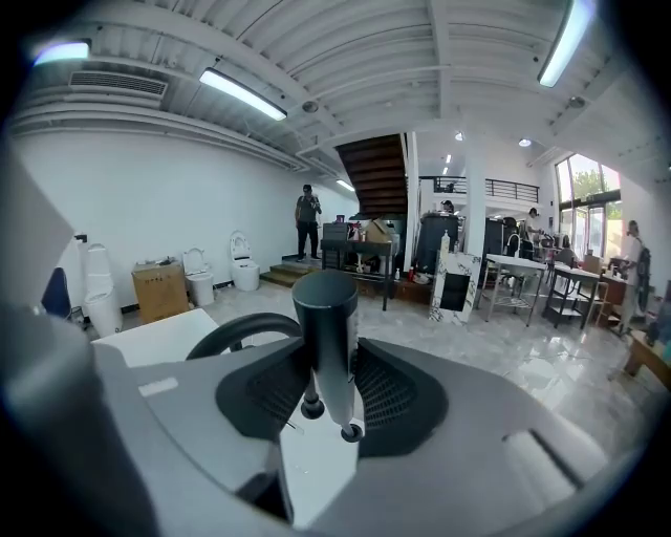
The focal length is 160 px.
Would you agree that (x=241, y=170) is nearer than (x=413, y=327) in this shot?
No

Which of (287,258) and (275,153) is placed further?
(287,258)

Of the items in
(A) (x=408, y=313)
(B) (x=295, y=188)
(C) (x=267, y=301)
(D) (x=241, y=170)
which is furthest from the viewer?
(B) (x=295, y=188)

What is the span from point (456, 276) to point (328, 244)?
166.1 cm

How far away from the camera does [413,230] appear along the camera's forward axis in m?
2.389

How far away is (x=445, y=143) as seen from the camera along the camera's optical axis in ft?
8.996

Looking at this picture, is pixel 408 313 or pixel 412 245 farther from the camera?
pixel 412 245

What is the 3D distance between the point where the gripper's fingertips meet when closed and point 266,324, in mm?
103

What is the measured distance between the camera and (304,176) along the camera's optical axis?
4.047 m

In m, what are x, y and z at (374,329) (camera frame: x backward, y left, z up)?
(-1.569, -0.418, -0.696)

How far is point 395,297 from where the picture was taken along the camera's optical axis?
2.309 m

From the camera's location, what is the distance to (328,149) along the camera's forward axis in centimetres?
276.6

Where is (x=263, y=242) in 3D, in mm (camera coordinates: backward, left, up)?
(-3260, 1549, 454)

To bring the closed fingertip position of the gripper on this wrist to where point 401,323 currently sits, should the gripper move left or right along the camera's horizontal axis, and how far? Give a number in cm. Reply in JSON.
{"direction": "right", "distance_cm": 75.7}

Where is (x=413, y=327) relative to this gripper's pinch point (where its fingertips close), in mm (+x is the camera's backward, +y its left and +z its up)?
(-1463, -870, -651)

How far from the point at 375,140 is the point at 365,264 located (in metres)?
2.334

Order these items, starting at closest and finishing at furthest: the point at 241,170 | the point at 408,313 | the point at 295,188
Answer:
the point at 408,313, the point at 241,170, the point at 295,188

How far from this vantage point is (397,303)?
2.174 m

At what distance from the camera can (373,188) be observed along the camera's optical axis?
356.6 cm

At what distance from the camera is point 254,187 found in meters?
2.853

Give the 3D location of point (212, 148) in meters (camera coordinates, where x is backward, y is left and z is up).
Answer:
(-1.953, 2.109, 1.984)

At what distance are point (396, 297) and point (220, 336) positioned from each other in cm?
244.8

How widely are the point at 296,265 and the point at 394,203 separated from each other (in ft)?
9.556

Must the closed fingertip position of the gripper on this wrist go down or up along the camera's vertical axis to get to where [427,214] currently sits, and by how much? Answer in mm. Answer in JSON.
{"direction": "up", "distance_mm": 813}

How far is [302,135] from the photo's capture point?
243.1 centimetres

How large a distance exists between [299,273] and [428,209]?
2976mm

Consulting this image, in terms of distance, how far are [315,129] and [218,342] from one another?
343.4 centimetres
